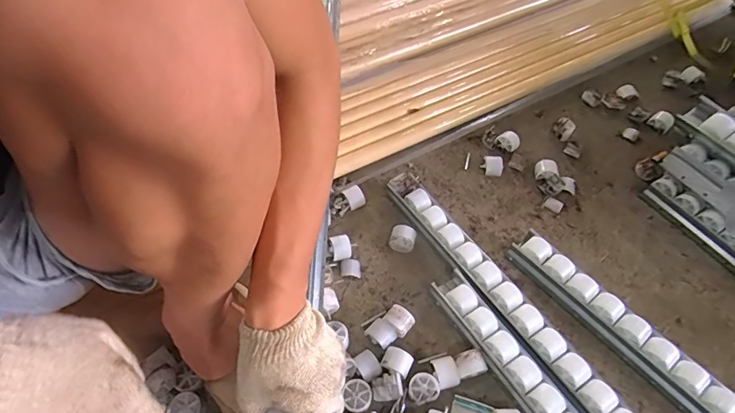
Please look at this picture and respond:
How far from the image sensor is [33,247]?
385 millimetres

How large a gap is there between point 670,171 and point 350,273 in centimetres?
51.2

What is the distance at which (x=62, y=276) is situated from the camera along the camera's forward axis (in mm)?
415

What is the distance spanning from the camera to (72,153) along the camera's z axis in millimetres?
210

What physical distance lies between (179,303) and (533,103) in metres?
0.691

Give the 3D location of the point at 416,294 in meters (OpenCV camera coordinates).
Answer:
(0.066, 0.120, 0.588)

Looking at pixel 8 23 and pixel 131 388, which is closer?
pixel 8 23

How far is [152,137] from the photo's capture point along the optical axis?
0.190 meters

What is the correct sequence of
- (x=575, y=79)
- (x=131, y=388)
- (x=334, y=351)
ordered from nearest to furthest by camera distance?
(x=131, y=388)
(x=334, y=351)
(x=575, y=79)

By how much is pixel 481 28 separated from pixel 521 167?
0.356m

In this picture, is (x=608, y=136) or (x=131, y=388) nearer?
(x=131, y=388)

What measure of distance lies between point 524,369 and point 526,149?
38.6cm

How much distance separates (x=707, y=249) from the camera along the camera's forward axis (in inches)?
24.71

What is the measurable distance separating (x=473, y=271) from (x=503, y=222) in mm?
127

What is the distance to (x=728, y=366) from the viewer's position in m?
0.536

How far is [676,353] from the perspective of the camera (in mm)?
508

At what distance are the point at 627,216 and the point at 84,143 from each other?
703 mm

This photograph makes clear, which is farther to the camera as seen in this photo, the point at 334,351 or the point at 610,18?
the point at 610,18

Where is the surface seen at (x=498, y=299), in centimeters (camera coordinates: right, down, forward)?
(16.4, 11.7, 54.6)

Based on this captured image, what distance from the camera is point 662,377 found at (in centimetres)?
50.9

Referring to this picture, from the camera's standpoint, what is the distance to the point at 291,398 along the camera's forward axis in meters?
0.376

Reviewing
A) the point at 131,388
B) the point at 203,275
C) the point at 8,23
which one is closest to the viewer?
the point at 8,23

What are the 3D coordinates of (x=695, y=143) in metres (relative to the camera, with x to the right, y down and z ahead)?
(0.475, -0.091, 0.642)
